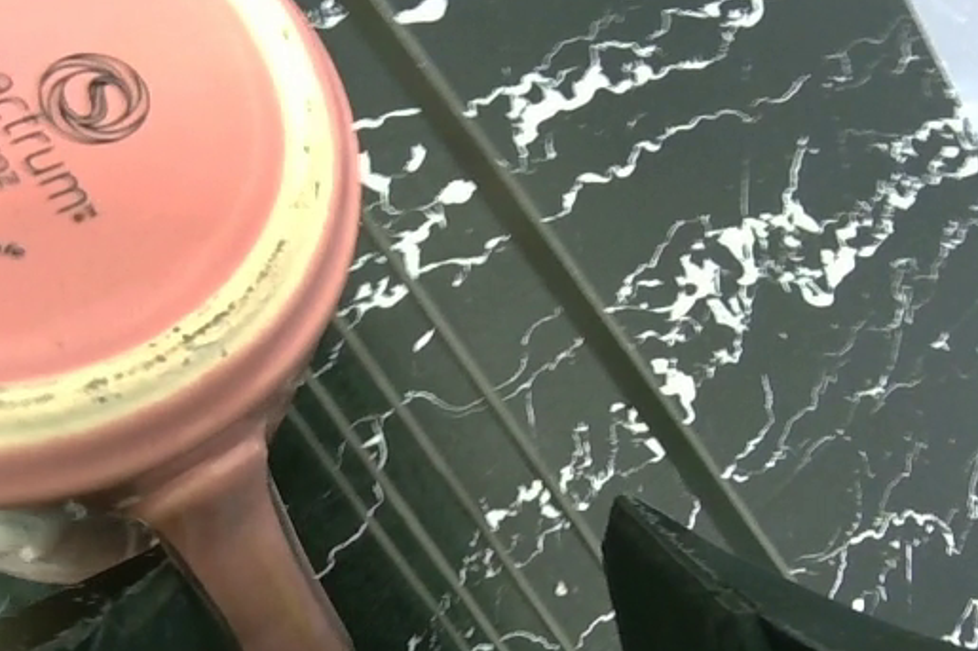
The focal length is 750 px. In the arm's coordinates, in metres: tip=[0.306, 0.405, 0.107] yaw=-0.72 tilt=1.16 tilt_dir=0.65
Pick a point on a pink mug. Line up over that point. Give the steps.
Pink mug: at (90, 175)
Going straight down, the gripper lands at: (302, 541)
Error right in the image ~ -0.065 m
Error up in the image ~ 0.031 m
Image right, in the arm's axes = (cos(yaw), sin(yaw)) = (cos(-0.72), sin(-0.72)) = (0.752, -0.659)
Image up, in the arm's axes = (-sin(yaw), cos(yaw)) = (0.659, 0.752)
Move = error right * image right + error up * image up = -0.065 * (0.752, -0.659) + 0.031 * (0.659, 0.752) = (-0.028, 0.066) m
New position = tip + move = (0.306, 0.405) + (-0.028, 0.066) = (0.278, 0.471) m
Distance to move = sqrt((-0.028)**2 + 0.066**2) = 0.072 m
Lined up before moving (within 0.02 m)? 0.072 >= 0.02, so no
